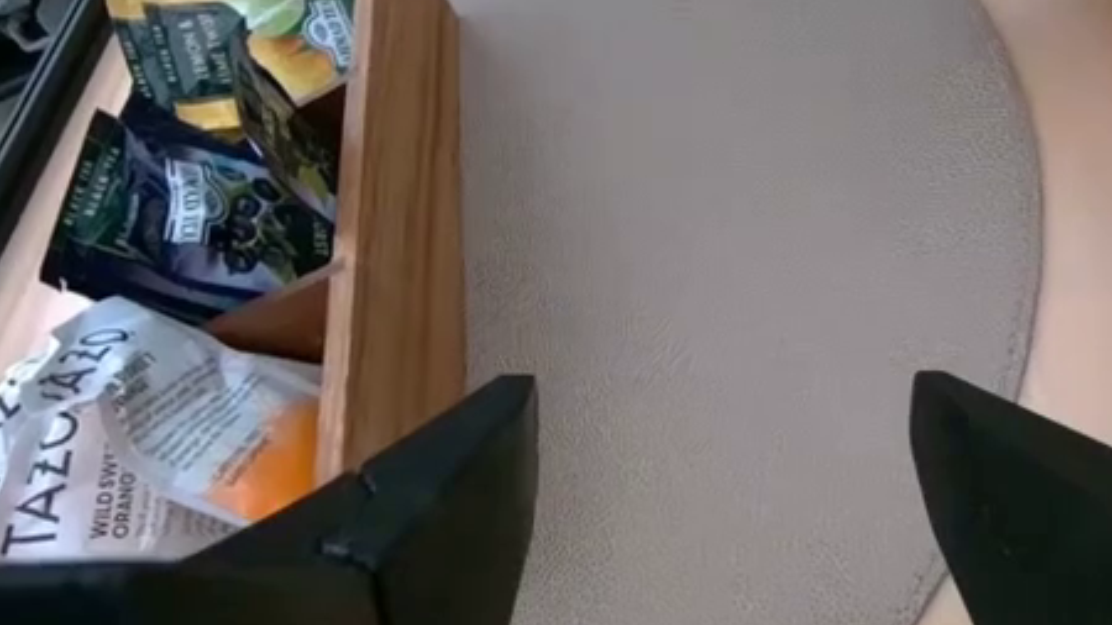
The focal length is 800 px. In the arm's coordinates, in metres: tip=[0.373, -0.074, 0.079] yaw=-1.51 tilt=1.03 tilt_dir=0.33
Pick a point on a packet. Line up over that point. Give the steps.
Packet: at (189, 233)
Spot straight below the gripper: (857, 565)
Offset right in the picture ≈ -0.164 m
Offset up in the picture ≈ 0.093 m
Picture right, in the arm's axes = (cos(yaw), sin(yaw)) = (cos(-1.51), sin(-1.51)) = (0.061, -0.998)
Picture up, in the arm's axes = (-sin(yaw), cos(yaw)) = (0.998, 0.061)
Move = offset right · picture right + offset up · picture up = -0.164 · (0.061, -0.998) + 0.093 · (0.998, 0.061) = (0.083, 0.169) m
New position = tip + move = (0.373, -0.074) + (0.083, 0.169) = (0.456, 0.095) m
Distance to move = √(0.083² + 0.169²) = 0.188 m
Lined up already (within 0.02 m)? 0.188 ≥ 0.02, so no
